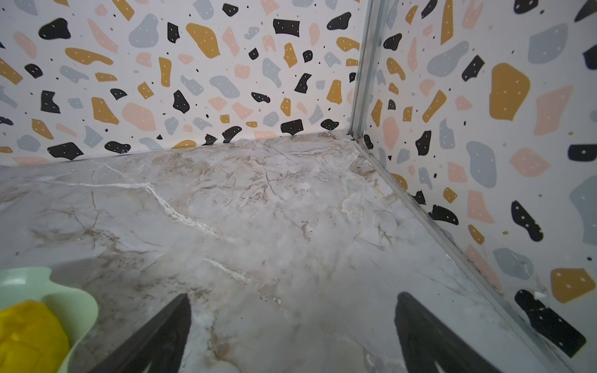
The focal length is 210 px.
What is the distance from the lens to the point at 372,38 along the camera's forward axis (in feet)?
1.412

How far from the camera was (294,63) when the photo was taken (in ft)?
1.476

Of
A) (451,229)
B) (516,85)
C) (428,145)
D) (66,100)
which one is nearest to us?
(516,85)

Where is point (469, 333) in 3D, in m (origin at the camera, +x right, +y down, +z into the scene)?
(0.165, 0.132, 0.196)

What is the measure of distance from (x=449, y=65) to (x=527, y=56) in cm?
9.3

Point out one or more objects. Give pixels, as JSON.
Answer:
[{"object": "yellow fruit", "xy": [29, 333]}]

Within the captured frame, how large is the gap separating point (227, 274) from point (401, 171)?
0.371m

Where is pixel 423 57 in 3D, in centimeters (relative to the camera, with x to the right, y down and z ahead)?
(21.4, -19.5, 34.4)

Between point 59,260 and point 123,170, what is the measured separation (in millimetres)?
182

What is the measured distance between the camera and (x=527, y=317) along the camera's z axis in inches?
9.57

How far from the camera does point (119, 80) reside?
404 millimetres

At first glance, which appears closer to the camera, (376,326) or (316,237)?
(376,326)

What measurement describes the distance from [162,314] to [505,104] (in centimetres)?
36.4

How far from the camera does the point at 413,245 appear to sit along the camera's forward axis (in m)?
0.268

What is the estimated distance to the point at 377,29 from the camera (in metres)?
0.423

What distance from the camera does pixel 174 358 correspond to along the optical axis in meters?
0.081

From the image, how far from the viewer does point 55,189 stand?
35.7 cm

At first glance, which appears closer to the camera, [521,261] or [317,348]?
[317,348]
